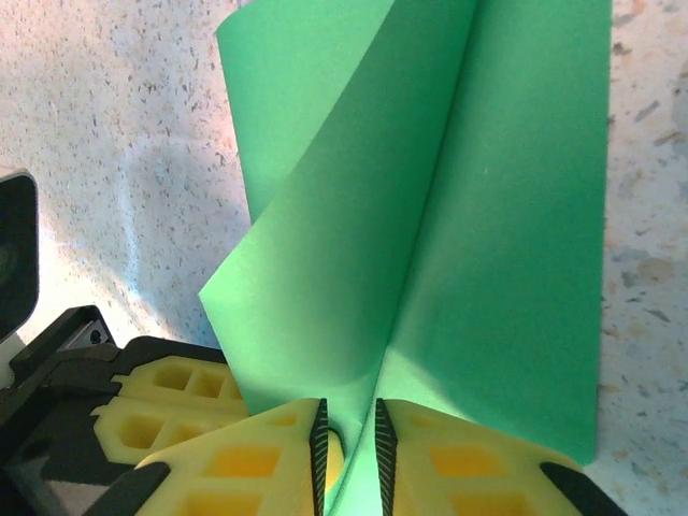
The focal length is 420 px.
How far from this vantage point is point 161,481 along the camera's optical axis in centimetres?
5.8

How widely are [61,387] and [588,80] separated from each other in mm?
143

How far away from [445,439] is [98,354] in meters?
0.109

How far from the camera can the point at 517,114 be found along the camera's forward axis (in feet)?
0.251

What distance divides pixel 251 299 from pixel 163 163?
98 millimetres

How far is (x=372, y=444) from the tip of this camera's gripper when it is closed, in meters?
0.032

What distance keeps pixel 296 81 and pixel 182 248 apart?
3.70 inches

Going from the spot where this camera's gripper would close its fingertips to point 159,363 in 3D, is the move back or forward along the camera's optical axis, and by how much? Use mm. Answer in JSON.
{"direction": "forward", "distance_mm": 35}

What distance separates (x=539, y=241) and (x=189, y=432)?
0.096m

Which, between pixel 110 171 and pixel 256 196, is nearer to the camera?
pixel 256 196

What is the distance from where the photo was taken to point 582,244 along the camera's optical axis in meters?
0.074

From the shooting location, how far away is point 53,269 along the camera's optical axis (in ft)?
1.033

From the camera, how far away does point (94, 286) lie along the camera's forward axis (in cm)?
26.0

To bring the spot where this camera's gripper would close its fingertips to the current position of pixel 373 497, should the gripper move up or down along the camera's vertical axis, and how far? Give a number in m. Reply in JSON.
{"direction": "down", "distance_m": 0.035}

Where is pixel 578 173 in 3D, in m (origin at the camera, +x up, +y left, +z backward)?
(0.015, -0.040, -0.072)

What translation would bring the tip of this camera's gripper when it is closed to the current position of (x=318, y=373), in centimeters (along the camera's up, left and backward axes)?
(0.7, 0.8, -1.3)

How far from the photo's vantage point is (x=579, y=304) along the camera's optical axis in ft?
0.250

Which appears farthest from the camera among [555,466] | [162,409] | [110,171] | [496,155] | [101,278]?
[101,278]

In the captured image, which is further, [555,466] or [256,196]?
[256,196]

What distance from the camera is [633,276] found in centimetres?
7.0

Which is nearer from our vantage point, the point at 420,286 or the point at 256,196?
the point at 420,286

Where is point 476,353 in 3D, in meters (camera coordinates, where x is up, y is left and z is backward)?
(-0.020, -0.029, -0.093)

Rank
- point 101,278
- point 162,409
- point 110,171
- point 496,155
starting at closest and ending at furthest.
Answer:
1. point 496,155
2. point 162,409
3. point 110,171
4. point 101,278

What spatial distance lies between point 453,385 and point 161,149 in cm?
13.9

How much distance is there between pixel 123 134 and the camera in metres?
0.184

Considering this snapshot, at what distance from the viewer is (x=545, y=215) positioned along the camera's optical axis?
0.251 feet

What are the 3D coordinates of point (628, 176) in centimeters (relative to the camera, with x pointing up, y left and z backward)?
(1.4, -4.6, -6.7)
